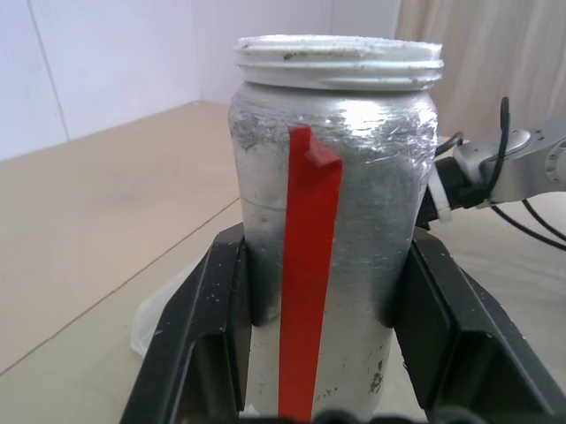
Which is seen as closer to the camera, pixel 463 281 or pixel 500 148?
pixel 463 281

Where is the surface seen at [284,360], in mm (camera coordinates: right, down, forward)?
(0, 33, 79)

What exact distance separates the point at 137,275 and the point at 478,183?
1.016 ft

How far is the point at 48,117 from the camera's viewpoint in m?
0.59

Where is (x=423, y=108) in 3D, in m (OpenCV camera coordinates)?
(0.026, -0.020, 0.065)

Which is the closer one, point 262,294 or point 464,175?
point 262,294

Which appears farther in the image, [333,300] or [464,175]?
[464,175]

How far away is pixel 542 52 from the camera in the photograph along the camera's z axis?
933 millimetres

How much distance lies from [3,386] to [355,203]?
28.1 cm

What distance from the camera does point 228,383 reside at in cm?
6.5

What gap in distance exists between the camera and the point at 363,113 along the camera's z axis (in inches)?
2.37

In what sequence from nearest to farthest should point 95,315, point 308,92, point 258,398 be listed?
point 308,92 < point 258,398 < point 95,315

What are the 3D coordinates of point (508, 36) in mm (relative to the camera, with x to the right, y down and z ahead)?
(618, -488, 944)

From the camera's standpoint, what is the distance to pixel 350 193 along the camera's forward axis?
0.06m

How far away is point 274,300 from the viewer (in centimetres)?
8.0

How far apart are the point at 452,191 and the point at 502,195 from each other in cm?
4.2

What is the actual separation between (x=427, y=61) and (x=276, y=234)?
0.140ft

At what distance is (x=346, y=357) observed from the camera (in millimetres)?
83

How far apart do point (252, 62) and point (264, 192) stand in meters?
0.02

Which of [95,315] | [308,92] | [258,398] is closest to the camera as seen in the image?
[308,92]

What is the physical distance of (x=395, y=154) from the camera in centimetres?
6.2

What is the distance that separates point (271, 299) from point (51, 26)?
691mm

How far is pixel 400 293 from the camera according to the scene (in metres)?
0.08
